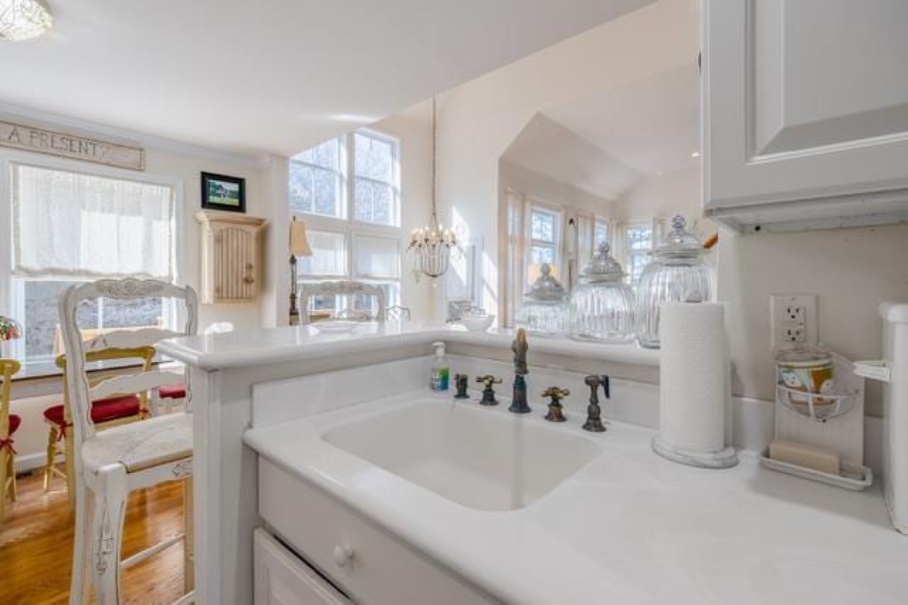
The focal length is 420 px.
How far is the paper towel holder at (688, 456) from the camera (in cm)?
77.5
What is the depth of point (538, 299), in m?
1.314
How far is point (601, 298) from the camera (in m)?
1.172
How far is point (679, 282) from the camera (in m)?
1.013
